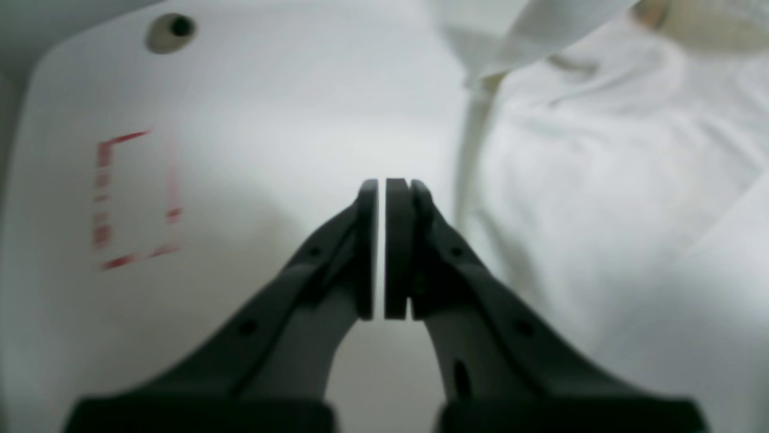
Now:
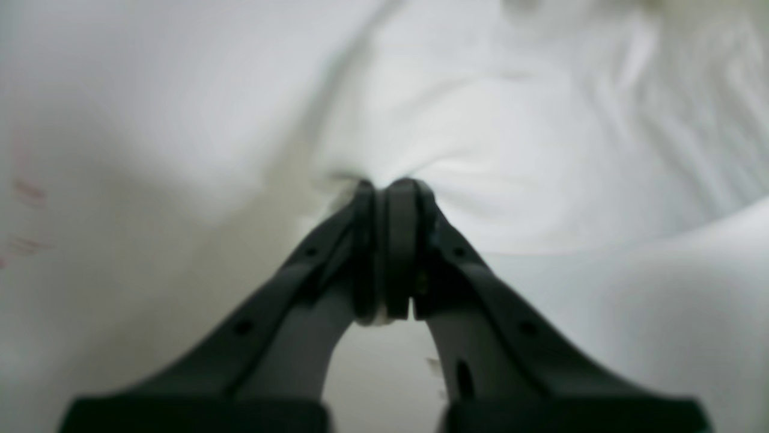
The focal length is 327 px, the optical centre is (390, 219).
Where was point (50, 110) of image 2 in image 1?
[196, 157]
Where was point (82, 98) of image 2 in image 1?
[220, 150]
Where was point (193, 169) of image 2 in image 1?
[294, 204]
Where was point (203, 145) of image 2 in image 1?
[303, 187]
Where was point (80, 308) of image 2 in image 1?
[200, 304]
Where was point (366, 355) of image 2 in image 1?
[418, 360]
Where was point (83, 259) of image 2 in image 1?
[207, 266]
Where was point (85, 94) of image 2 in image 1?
[222, 148]
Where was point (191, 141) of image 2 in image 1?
[295, 184]
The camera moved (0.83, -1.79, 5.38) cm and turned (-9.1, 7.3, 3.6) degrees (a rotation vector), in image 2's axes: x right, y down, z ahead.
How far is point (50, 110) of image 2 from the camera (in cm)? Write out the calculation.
Match in image 1: (196, 157)
Lens distortion: too large to triangulate
Depth ≈ 23.3 cm
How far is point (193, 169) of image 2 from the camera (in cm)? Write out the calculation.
Match in image 1: (294, 204)
Lens distortion: small
Corrected for the turn = (294, 204) rotated by (9.1, -7.3, -3.6) degrees = (242, 157)
Disparity in x = 242 - 193 = 49 px
Pixels from centre = 242 - 390 = -148 px
Depth = (focal length · move right - pixels from centre · move ahead) / disparity = (327 · 0.83 - (-148) · 5.38) / 49 = (271.41 - (-796.24)) / 49 = 1067.65 / 49 = 21.8 cm
